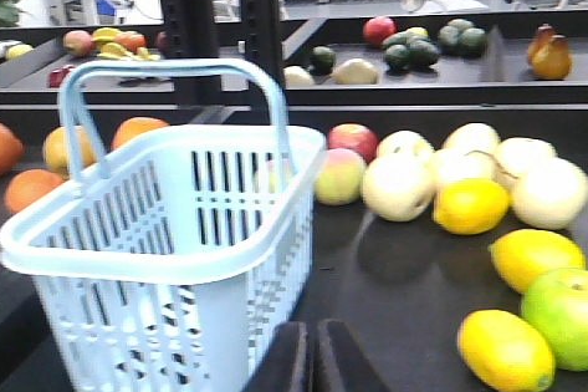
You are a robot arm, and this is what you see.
Suppose the basket located at x=180, y=335 gets nudged to the right in the picture; would it end up more centred? yes
If the left and right halves of the photo were swapped, would the lemon end up in the left half? yes
